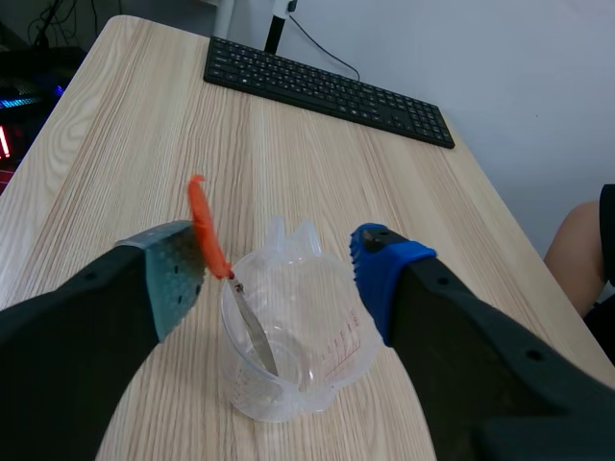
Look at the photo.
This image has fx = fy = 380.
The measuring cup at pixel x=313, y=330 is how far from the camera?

0.286 m

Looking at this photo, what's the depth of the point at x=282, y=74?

0.570 m

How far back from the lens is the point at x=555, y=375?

0.065 m

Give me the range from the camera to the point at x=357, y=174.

0.485 m

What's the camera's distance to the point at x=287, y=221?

0.382 m

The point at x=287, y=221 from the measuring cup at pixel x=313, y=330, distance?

0.131 m

